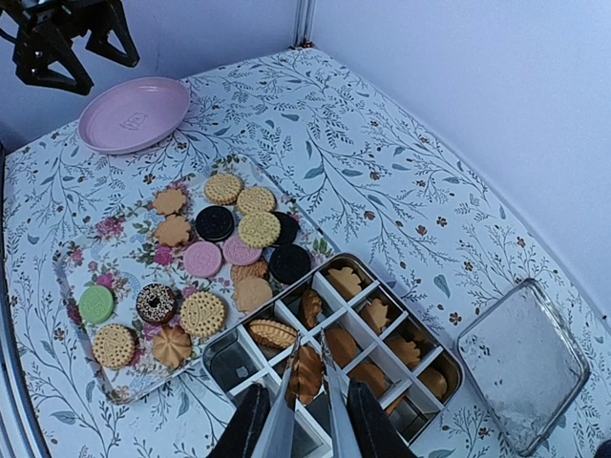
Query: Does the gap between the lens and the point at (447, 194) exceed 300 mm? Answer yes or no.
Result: yes
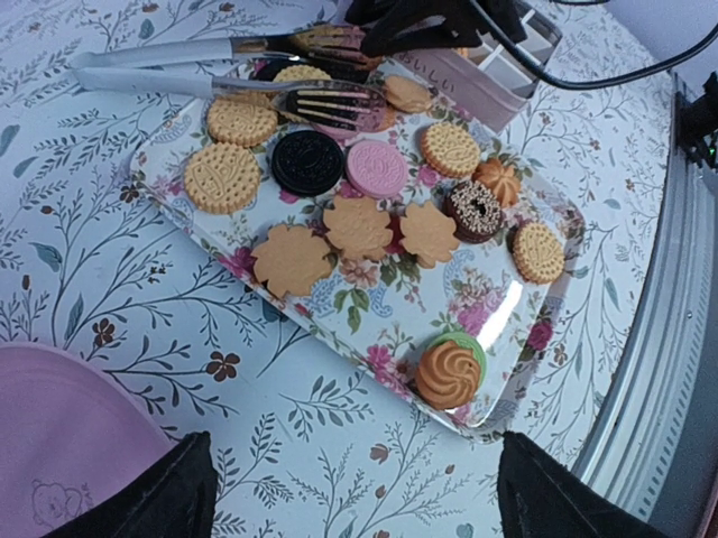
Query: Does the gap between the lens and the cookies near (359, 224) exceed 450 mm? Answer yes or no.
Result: no
